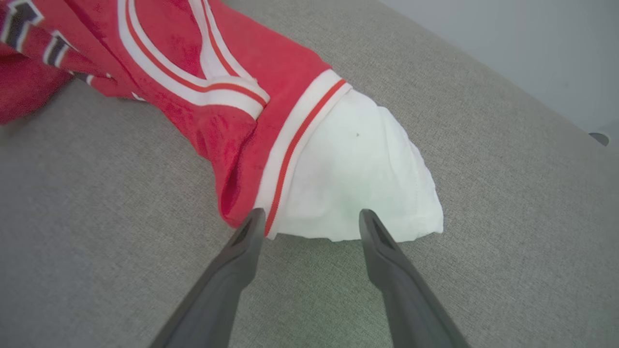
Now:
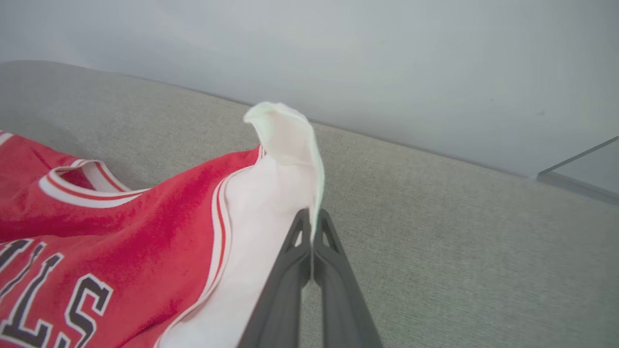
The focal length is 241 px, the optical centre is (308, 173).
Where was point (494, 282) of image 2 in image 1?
[542, 139]
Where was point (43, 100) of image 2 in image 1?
out of view
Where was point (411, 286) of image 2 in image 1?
[483, 115]
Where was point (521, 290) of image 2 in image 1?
[560, 153]
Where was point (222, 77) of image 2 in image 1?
out of view
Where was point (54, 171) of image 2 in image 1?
out of view
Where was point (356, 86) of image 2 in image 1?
[434, 17]
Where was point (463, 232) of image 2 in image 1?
[522, 103]
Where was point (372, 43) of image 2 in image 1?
out of view
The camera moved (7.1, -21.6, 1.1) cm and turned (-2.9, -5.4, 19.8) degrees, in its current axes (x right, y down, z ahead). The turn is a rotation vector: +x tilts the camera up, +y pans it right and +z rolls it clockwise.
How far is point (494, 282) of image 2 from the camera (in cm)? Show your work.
In image 1: (542, 139)
Lens distortion: too large to triangulate
Depth ~ 19.4 cm
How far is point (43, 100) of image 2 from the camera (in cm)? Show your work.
In image 1: out of view, so can't triangulate
Depth ~ 30.9 cm
